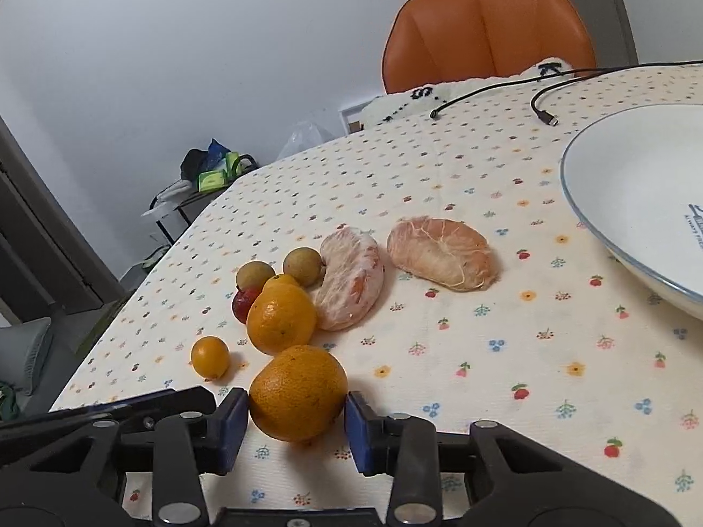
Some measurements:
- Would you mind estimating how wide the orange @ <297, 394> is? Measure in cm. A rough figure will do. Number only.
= 4
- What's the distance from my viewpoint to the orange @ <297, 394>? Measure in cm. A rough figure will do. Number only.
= 15
